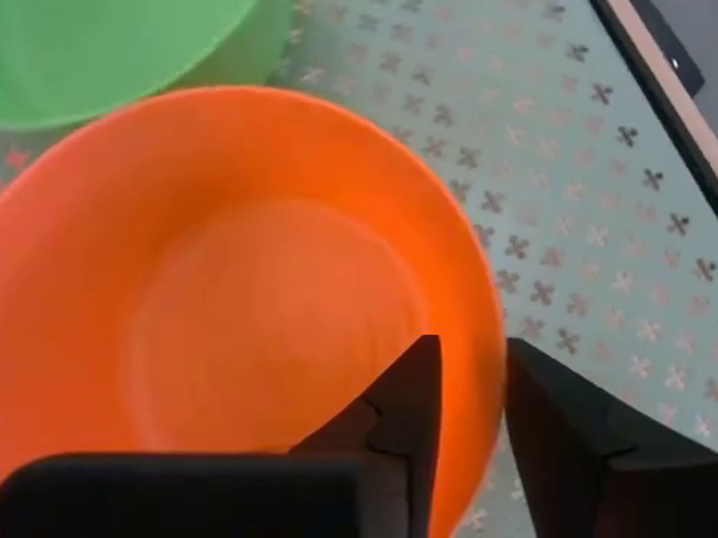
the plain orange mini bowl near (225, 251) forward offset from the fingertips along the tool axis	0.037 m.
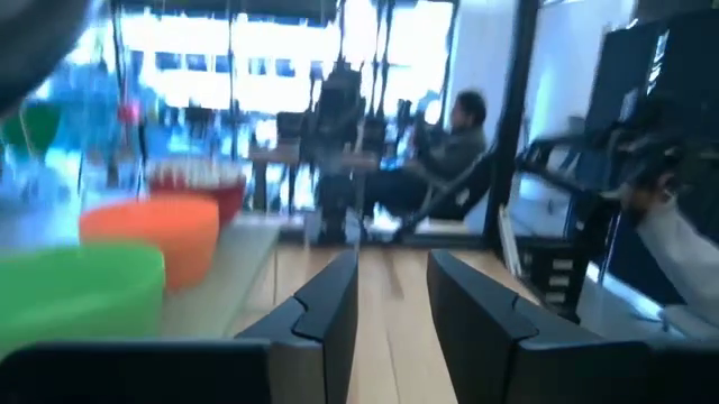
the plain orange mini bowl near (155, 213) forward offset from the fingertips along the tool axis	0.266 m.
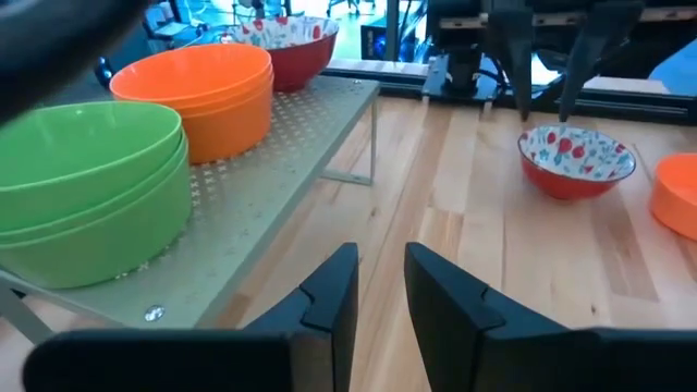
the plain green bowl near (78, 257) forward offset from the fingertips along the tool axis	0.049 m.
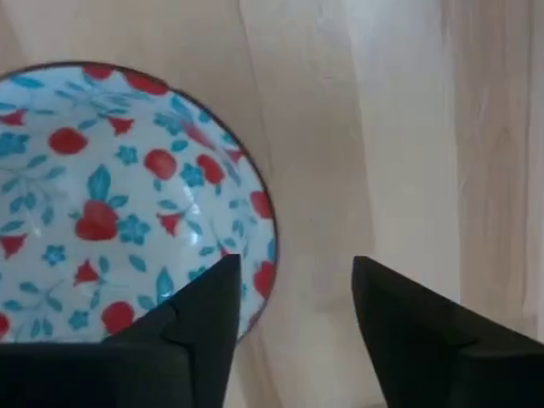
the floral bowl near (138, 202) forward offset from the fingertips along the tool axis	0.070 m.
